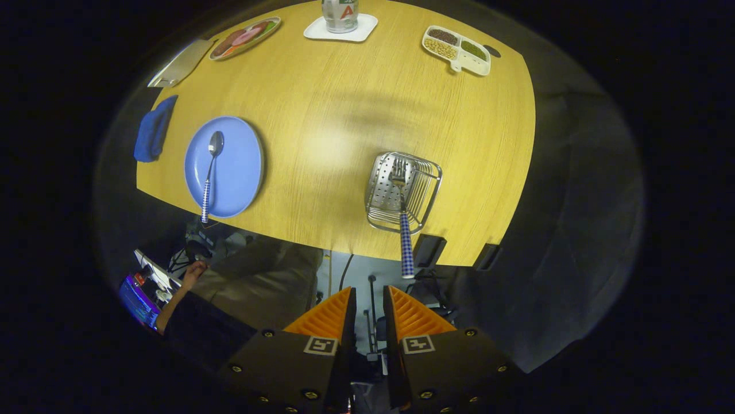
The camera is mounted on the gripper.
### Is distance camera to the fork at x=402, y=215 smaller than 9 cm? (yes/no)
No

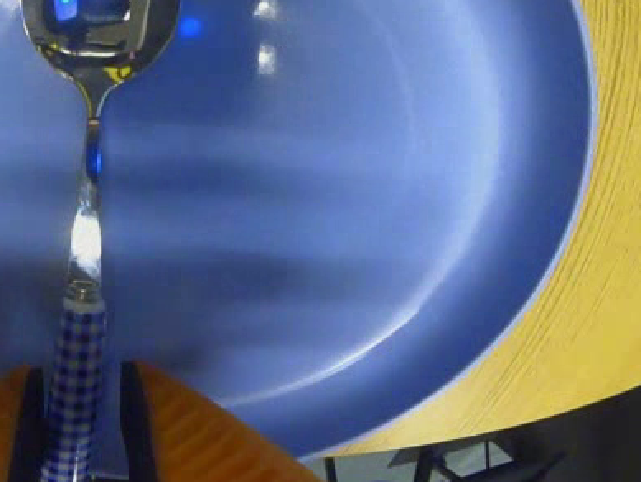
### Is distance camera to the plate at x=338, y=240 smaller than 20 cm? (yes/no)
Yes

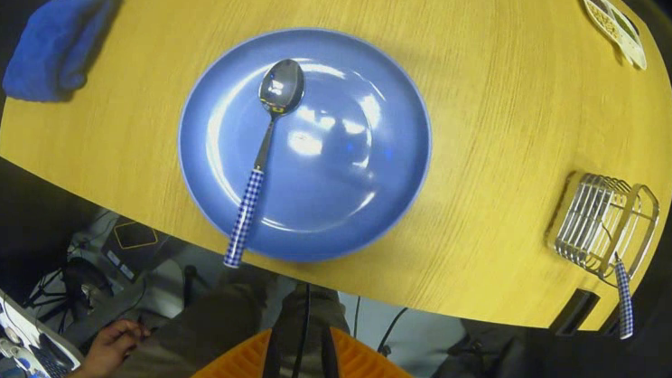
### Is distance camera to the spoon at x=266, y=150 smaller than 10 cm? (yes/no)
No

